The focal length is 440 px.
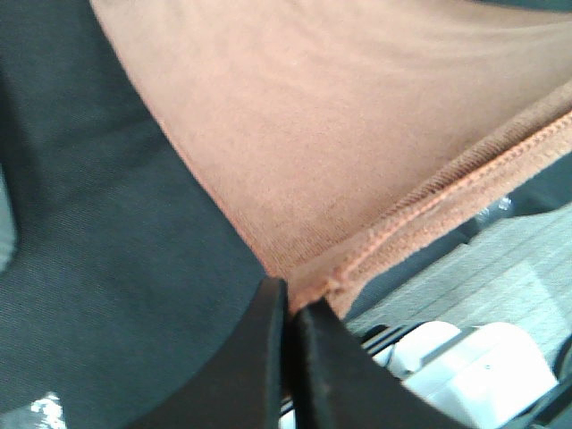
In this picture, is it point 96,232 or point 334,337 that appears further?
point 96,232

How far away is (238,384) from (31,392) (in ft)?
1.249

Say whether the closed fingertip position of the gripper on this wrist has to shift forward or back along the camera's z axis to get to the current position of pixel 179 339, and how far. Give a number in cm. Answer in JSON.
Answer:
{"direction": "forward", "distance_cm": 27.5}

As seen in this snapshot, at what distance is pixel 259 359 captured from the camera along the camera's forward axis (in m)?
0.078

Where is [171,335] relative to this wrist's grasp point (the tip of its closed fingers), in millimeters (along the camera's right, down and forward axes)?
(-101, 94, 275)

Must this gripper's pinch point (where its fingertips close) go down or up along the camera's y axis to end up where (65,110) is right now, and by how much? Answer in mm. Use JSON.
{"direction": "up", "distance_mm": 113}

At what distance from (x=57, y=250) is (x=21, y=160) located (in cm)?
9.1

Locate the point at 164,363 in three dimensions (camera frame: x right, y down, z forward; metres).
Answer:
(-0.105, 0.147, 0.389)

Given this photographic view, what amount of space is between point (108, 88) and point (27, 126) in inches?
3.22

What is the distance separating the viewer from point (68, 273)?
393 mm

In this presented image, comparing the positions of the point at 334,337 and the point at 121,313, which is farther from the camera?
the point at 121,313

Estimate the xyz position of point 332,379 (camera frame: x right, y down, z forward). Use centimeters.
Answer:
(0.8, 3.0, 7.2)

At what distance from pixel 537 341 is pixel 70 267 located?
1.519 feet

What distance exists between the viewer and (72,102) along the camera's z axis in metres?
0.430

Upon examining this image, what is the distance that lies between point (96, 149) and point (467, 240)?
38.9cm

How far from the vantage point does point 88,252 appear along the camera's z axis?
0.400 meters

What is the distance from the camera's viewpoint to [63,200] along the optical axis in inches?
16.01

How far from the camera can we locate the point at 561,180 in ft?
1.666

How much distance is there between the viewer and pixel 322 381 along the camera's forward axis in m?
0.071

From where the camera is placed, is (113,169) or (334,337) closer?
(334,337)

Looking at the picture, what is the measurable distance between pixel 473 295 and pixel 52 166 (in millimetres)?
433

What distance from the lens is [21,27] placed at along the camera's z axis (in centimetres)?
43.8

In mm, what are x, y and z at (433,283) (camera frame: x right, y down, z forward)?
(153, 91, 454)

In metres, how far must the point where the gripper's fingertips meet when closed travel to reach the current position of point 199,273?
0.306

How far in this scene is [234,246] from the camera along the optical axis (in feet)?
1.395
